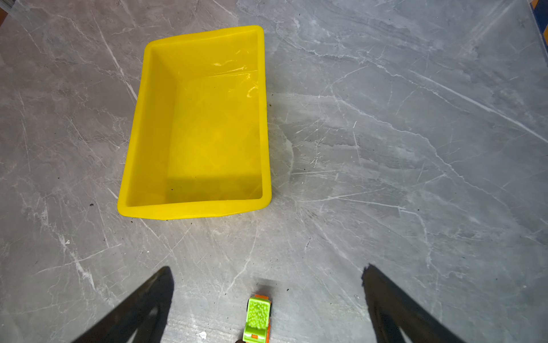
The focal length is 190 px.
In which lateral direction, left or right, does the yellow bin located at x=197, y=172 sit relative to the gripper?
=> Left.
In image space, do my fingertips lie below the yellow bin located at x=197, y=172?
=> Yes.
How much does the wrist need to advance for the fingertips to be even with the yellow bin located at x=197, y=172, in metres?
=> 0.203 metres more.
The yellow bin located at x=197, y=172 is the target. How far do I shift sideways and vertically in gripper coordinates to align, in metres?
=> Shift 0.115 metres to the left and 0.050 metres down.
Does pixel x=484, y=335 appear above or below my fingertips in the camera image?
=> Pixel x=484, y=335 appears below the fingertips in the camera image.
